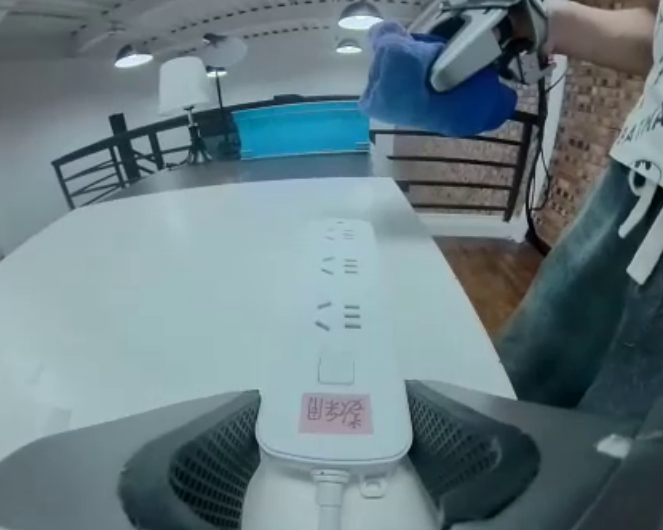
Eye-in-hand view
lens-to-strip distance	11.0cm
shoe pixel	Not in view
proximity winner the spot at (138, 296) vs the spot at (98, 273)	The spot at (138, 296)
